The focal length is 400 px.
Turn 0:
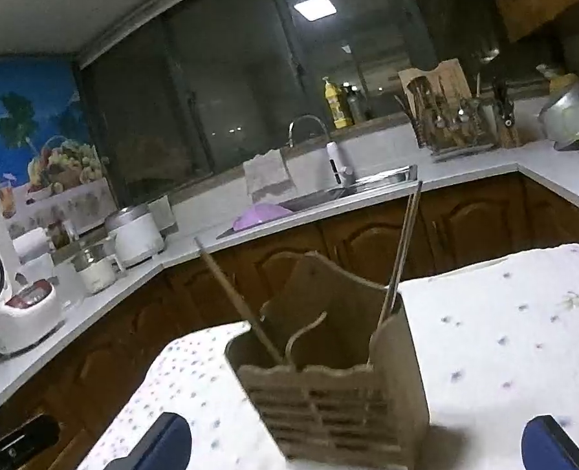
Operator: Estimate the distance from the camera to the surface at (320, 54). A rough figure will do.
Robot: 1.9 m
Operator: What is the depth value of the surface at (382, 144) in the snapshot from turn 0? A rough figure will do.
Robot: 1.8 m
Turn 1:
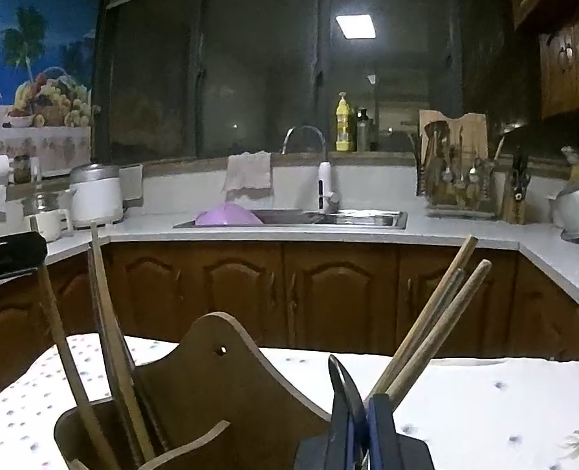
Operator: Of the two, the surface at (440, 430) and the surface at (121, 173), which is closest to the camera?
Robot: The surface at (440, 430)
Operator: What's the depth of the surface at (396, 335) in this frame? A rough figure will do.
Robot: 1.2 m
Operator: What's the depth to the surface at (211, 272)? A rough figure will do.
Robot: 1.3 m
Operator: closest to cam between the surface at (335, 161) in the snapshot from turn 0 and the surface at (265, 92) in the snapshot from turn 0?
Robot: The surface at (335, 161) in the snapshot from turn 0
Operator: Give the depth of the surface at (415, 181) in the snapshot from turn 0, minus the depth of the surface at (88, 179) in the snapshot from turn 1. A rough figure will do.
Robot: -0.3 m
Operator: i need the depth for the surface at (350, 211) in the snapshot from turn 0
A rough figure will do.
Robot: 1.3 m
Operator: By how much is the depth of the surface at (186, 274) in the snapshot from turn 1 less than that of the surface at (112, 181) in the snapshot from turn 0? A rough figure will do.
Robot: 1.1 m
